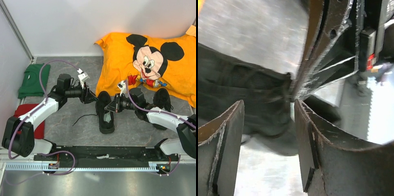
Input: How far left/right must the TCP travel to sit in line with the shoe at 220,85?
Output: Left 5.7 cm
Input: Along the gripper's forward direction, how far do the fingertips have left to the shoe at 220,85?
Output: 5.7 cm
